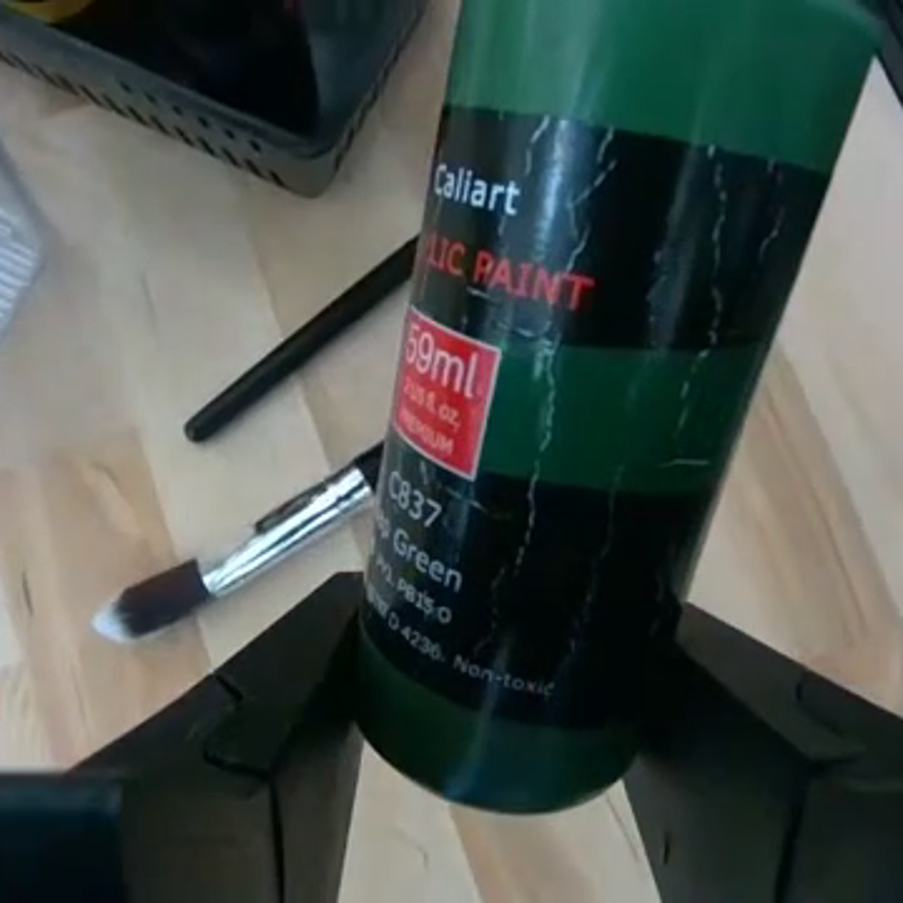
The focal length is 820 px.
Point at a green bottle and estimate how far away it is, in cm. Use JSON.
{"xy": [605, 377], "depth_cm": 6.7}
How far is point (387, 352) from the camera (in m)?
0.214
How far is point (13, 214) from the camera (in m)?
0.220
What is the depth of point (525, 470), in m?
0.071
